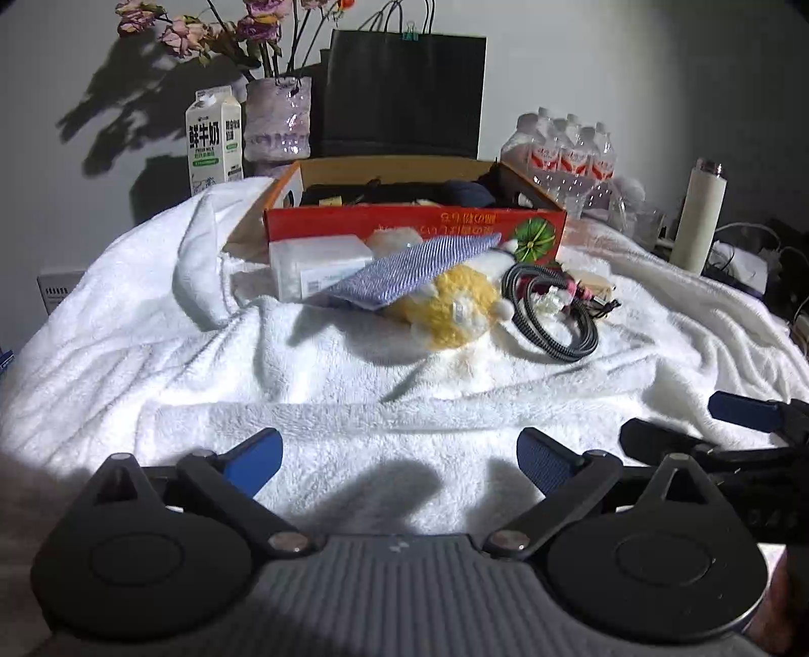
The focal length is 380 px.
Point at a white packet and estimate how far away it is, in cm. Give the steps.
Location: (319, 266)
Endpoints: (272, 275), (373, 254)
Size in pixels = sqrt((373 - 272)^2 + (275 - 254)^2) = 103 px
True size ≈ 8.6 cm
Depth = focal length * true size / size in pixels = 380 * 8.6 / 103 = 31.7 cm
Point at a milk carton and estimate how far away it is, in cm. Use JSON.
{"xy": [213, 142], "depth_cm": 47.8}
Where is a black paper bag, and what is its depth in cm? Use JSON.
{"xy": [405, 96], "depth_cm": 51.0}
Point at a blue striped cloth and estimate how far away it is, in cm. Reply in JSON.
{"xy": [405, 271], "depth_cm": 21.6}
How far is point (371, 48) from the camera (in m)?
0.470
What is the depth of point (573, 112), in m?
0.588
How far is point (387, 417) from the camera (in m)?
0.198
